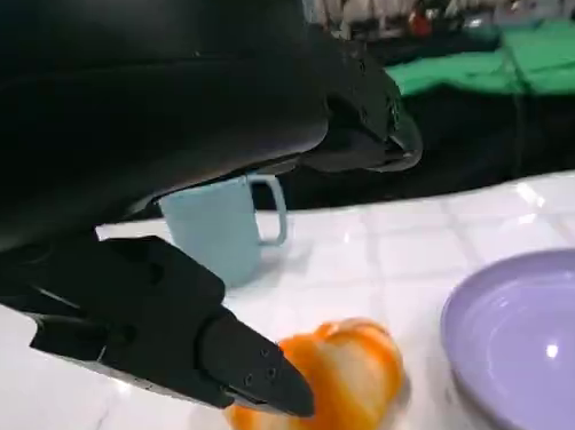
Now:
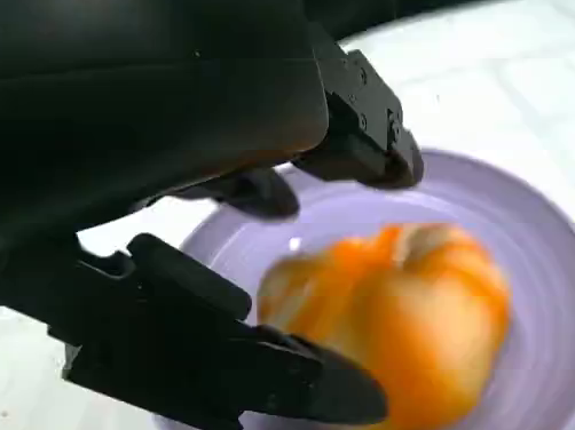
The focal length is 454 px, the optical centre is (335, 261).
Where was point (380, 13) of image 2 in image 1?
[504, 171]
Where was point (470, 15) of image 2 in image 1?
out of view
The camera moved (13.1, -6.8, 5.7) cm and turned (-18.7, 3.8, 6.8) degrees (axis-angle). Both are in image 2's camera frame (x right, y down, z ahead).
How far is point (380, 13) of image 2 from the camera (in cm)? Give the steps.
Match in image 1: (504, 171)
Lens distortion: small
Without the rotation = (504, 171) rotated by (18.7, -3.8, -6.8) degrees = (468, -17)
Parallax in x = 468 - 380 = 88 px
Pixels from centre = 468 - 335 = 133 px
Depth = (focal length * move right - pixels from centre * move ahead) / parallax = (454 * 13.1 - 133 * 5.7) / 88 = (5947.4 - 758.1) / 88 = 5189.3 / 88 = 59.0 cm
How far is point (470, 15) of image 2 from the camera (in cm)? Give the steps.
Match in image 1: out of view, so can't triangulate
Estimated depth ≈ 42.7 cm
